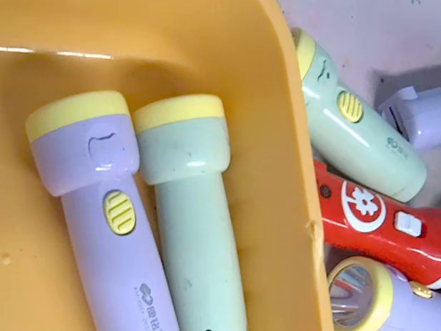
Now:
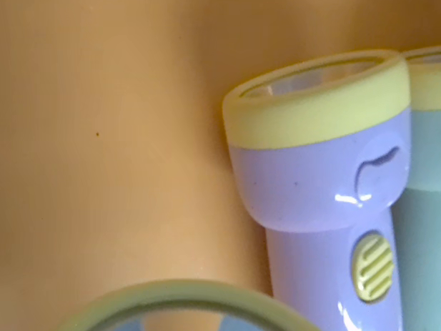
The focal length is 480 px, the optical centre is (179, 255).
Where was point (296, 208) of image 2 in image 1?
[62, 174]
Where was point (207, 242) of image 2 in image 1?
[37, 235]
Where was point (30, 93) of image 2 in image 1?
out of view
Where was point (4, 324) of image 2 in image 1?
out of view
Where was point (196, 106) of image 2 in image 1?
[17, 139]
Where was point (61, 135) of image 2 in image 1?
out of view
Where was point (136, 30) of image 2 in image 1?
out of view
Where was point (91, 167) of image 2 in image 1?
out of view
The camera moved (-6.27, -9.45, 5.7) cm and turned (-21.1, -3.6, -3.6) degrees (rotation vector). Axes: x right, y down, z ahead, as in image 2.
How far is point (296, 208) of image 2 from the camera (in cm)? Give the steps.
In image 1: (62, 174)
Lens distortion: small, but non-square pixels can throw off triangulation
Estimated depth ~ 12.3 cm
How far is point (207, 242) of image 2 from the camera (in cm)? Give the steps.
In image 1: (37, 235)
Lens distortion: small
With the camera's turn undone = (37, 235) rotated by (21.1, 3.6, 3.6) degrees = (66, 39)
Parallax in y = 39 - 242 = -203 px
Pixels from centre = 39 - 255 = -216 px
Depth = (focal length * move down - pixels from centre * move ahead) / parallax = (480 * (-9.45) - (-216) * 5.7) / (-203) = (-4536 - (-1231.2)) / (-203) = -3304.8 / (-203) = 16.3 cm
